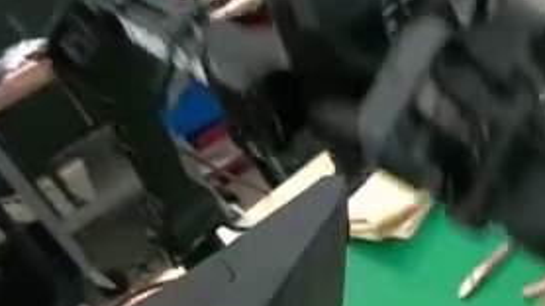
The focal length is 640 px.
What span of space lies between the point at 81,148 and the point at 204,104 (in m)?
1.067

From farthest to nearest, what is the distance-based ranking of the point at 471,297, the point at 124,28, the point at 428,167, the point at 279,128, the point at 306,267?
the point at 471,297
the point at 124,28
the point at 279,128
the point at 428,167
the point at 306,267

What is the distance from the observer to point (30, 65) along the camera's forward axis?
2.666m

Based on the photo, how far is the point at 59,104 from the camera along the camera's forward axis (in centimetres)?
377.5

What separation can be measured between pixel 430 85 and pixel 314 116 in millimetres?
135

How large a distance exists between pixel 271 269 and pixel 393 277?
0.640 metres

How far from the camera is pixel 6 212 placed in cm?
291.6

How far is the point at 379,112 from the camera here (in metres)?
0.247

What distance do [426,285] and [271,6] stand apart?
1.355 feet

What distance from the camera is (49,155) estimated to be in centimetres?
377.0

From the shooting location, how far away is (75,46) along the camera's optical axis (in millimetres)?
550

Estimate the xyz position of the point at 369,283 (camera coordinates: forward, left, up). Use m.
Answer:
(0.702, -0.108, -0.142)

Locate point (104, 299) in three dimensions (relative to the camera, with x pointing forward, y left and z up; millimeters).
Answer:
(2927, 676, -603)

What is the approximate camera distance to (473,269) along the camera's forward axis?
24.55 inches

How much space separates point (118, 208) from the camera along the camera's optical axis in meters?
3.200

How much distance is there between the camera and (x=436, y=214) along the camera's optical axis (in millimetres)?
735

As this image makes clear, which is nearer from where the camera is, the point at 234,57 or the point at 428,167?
the point at 428,167

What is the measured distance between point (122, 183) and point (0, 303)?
67.0 cm

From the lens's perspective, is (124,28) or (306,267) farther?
(124,28)

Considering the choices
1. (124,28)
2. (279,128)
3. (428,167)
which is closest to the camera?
(428,167)

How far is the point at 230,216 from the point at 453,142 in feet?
2.092

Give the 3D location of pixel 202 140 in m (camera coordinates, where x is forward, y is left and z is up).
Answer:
(3.063, 0.302, 0.065)
